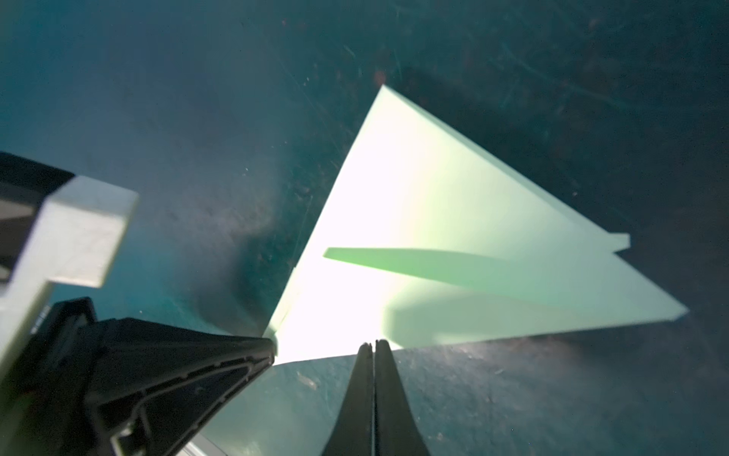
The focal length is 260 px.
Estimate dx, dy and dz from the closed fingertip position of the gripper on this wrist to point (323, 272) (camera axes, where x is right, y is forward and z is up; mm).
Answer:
(-22, 38, 21)

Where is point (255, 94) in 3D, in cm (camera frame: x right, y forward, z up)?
(-5.6, 12.8, 5.5)

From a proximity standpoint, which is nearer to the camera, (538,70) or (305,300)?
(538,70)

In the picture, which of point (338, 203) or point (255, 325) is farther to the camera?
point (255, 325)

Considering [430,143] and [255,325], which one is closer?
[430,143]

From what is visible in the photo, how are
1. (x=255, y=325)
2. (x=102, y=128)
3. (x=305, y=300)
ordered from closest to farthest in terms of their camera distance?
(x=305, y=300), (x=255, y=325), (x=102, y=128)

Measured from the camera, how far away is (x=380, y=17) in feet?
0.314

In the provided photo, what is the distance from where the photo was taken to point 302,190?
0.128 m

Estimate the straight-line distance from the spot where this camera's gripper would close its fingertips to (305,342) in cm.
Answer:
6.9

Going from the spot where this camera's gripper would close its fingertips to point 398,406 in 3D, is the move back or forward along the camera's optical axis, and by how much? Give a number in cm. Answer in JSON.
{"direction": "back", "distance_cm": 2.8}

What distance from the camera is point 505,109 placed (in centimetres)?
8.5

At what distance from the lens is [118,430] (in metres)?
0.104

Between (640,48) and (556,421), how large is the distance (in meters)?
0.121

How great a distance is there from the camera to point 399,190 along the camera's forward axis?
10.6cm

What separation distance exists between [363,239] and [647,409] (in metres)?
0.112

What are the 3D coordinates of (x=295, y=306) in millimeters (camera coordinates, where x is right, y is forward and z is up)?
(-41, 147, -51)

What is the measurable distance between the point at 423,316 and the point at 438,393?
0.037 metres

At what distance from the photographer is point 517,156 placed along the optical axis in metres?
0.086

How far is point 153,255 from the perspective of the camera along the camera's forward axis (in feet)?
0.676

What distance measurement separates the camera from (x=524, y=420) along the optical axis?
0.340 feet

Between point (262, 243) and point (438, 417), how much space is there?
0.123 m

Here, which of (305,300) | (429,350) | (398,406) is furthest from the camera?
(305,300)

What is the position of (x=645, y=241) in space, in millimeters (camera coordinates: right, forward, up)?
(84, 77, -8)

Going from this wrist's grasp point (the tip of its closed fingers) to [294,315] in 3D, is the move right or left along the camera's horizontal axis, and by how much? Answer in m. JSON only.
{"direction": "left", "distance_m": 0.041}

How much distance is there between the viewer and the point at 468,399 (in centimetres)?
11.2

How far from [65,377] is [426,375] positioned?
141 mm

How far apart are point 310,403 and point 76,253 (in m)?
0.139
